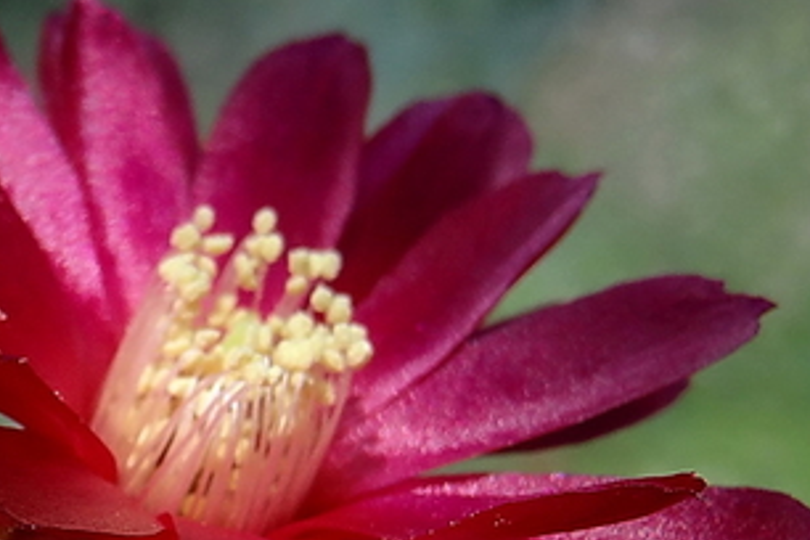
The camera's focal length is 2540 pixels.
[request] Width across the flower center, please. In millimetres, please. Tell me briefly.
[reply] Best guess: 11 millimetres.
